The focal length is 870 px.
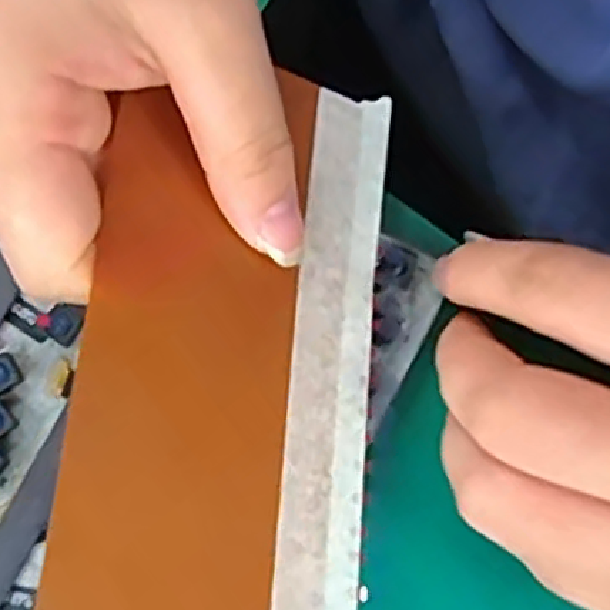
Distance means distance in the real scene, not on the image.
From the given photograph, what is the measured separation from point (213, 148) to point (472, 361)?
0.068m

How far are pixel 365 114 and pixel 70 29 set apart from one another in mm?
81

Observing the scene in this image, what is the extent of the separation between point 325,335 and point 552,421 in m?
0.054

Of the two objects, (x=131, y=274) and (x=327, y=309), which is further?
(x=327, y=309)

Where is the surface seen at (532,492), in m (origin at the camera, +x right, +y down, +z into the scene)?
(0.043, 0.035, 0.168)

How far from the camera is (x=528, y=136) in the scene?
0.943ft

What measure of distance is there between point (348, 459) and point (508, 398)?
4.0 cm

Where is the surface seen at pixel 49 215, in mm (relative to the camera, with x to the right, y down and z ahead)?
(-48, -17, 160)

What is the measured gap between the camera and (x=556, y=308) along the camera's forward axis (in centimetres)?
16.7

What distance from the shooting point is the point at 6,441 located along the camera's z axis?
0.212m

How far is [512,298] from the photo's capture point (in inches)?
6.89

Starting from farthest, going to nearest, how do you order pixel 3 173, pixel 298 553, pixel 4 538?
pixel 4 538
pixel 298 553
pixel 3 173

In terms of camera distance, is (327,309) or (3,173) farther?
(327,309)

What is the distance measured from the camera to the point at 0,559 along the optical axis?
8.12 inches

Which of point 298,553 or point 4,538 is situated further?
point 4,538

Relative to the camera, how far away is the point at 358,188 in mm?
208

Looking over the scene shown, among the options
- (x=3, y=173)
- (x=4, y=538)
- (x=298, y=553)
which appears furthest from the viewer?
(x=4, y=538)

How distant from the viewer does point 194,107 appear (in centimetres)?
17.0

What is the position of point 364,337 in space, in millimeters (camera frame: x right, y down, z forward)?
(13, 7, 199)

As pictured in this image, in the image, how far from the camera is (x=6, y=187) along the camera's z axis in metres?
0.158

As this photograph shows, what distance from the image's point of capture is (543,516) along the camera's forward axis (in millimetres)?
167

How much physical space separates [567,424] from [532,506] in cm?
1.9

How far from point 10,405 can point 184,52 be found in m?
0.102
